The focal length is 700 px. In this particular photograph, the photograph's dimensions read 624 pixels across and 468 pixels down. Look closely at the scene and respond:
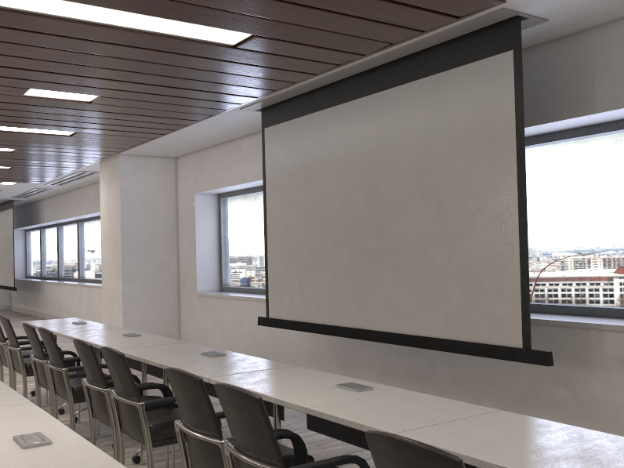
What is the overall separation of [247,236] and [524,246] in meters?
5.56

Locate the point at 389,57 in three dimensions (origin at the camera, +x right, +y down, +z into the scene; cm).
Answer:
(59, -134, 530)

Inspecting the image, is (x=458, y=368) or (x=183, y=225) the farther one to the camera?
(x=183, y=225)

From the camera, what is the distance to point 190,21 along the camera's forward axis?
3.02 metres

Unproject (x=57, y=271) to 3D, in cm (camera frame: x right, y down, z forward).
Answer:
(-644, 95, 1755)

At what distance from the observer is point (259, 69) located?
3827 millimetres

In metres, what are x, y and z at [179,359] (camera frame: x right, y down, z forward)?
(-0.86, 0.81, 4.47)

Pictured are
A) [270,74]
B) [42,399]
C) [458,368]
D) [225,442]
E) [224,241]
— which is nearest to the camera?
[225,442]

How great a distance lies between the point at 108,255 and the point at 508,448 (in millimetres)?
8869

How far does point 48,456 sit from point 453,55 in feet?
12.5

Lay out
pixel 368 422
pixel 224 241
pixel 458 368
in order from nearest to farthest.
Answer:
pixel 368 422 < pixel 458 368 < pixel 224 241

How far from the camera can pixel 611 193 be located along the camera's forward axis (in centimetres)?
510

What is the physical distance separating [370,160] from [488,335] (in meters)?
1.79

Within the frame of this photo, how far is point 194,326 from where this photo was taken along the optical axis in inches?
392

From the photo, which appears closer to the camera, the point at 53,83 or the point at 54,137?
the point at 53,83

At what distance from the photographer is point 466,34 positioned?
15.9ft

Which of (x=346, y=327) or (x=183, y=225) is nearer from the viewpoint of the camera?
(x=346, y=327)

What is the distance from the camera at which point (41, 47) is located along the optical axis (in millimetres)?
3339

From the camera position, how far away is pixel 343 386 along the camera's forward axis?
3.39 m

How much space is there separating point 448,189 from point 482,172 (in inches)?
12.9

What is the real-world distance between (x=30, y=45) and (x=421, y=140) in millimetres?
2881

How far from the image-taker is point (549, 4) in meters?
4.27

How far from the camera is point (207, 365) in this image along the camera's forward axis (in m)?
4.19
